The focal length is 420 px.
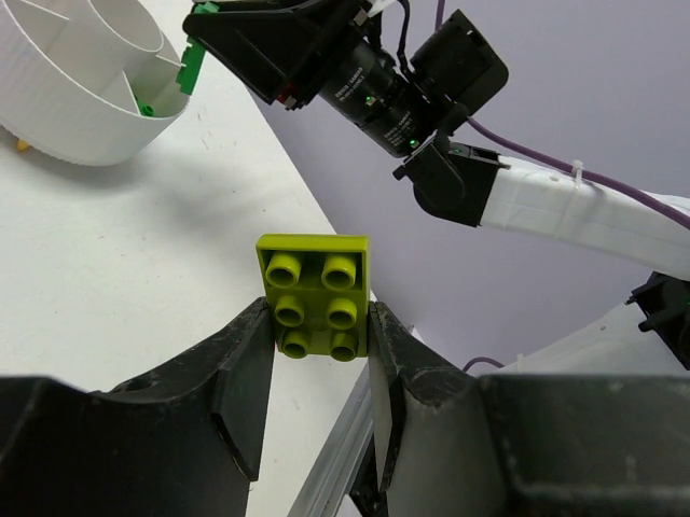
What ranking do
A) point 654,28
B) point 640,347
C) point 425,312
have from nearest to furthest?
1. point 640,347
2. point 654,28
3. point 425,312

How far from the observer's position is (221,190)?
51.6 centimetres

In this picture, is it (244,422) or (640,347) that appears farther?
(640,347)

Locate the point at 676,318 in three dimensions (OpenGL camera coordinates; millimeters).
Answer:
(285, -47, -351)

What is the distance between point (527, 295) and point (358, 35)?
55.1 cm

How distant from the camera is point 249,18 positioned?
29.3 centimetres

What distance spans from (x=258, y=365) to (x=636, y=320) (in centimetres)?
40.2

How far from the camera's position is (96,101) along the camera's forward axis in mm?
293

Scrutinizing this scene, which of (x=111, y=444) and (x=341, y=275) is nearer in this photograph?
(x=111, y=444)

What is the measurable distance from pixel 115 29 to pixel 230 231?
0.735ft

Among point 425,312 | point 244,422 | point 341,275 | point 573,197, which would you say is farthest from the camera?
point 425,312

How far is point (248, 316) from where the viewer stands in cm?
12.4

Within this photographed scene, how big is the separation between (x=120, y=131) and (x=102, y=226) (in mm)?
86

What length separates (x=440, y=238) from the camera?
722mm

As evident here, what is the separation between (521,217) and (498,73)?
0.386 feet

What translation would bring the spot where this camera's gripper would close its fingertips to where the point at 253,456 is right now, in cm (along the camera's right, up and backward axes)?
(-1.6, -3.2, 4.3)

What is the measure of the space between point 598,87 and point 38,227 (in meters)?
0.67

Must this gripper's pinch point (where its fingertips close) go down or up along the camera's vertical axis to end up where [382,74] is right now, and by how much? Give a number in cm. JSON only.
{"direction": "up", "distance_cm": 16.6}

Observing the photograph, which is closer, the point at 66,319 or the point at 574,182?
the point at 66,319

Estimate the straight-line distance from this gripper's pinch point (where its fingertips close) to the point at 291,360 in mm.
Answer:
351

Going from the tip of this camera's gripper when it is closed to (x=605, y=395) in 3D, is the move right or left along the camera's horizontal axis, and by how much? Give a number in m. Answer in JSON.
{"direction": "right", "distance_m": 0.027}

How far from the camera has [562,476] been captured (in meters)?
0.03

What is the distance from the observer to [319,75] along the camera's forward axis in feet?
1.04

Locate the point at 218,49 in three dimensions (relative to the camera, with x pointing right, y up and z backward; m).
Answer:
(-0.086, 0.155, -0.305)

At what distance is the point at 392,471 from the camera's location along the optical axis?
76mm

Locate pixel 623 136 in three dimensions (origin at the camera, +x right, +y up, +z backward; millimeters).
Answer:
(393, 173, -574)

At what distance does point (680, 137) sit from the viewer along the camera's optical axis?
0.55 metres
